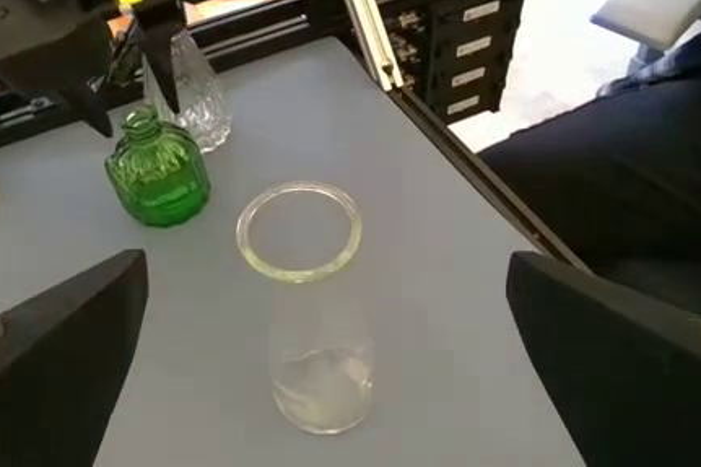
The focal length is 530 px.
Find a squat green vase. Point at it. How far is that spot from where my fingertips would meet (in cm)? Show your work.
Where the fingertips would meet: at (325, 271), depth ≈ 11.0 cm
Squat green vase: at (158, 173), depth ≈ 36.2 cm
Ahead = object depth - fingertip depth = 36.2 - 11.0 = 25.2 cm
Right of the fingertips ≈ -9.1 cm
Down from the fingertips ≈ -2.3 cm
Straight-line distance = sqrt(ahead^2 + right^2 + down^2) = sqrt(25.2^2 + (-9.1)^2 + (-2.3)^2) = 26.9 cm
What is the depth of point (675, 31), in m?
0.596
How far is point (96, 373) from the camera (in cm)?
8.5
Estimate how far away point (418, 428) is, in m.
0.273
